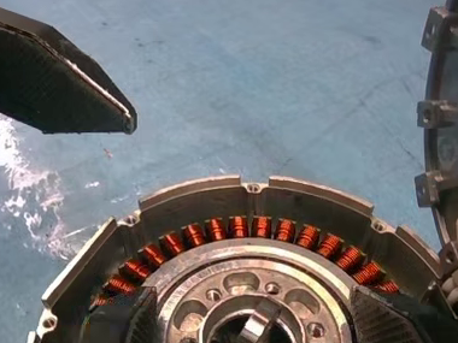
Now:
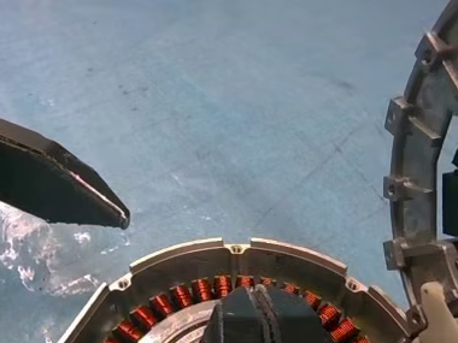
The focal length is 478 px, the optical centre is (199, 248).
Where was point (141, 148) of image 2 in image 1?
[155, 100]
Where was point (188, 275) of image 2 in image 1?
[201, 214]
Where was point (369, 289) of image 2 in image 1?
[397, 230]
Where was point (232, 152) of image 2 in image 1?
[250, 104]
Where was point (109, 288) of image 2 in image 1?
[116, 223]
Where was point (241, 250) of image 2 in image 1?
[258, 190]
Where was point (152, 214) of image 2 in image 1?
[165, 165]
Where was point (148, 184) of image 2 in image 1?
[162, 135]
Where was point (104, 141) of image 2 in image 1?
hidden
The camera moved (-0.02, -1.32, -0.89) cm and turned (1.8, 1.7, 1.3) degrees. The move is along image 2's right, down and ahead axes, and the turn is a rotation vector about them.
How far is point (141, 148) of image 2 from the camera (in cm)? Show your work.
Match in image 1: (155, 100)
Lens distortion: small
With the camera's turn undone = (155, 100) rotated by (-1.8, -1.7, -1.3) degrees = (138, 117)
Parallax in y = 117 - 148 = -31 px
Pixels from centre = 117 - 248 = -131 px
Depth = (focal length × move down - pixels from centre × move ahead) / parallax = (478 × (-1.32) - (-131) × (-0.89)) / (-31) = (-630.96 - 116.59) / (-31) = -747.55 / (-31) = 24.1 cm
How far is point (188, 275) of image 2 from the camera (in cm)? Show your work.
Match in image 1: (201, 214)
Lens distortion: small
With the camera's turn undone = (201, 214) rotated by (-1.8, -1.7, -1.3) degrees = (186, 229)
Parallax in y = 229 - 275 = -46 px
Pixels from centre = 229 - 248 = -19 px
Depth = (focal length × move down - pixels from centre × move ahead) / parallax = (478 × (-1.32) - (-19) × (-0.89)) / (-46) = (-630.96 - 16.91) / (-46) = -647.87 / (-46) = 14.1 cm
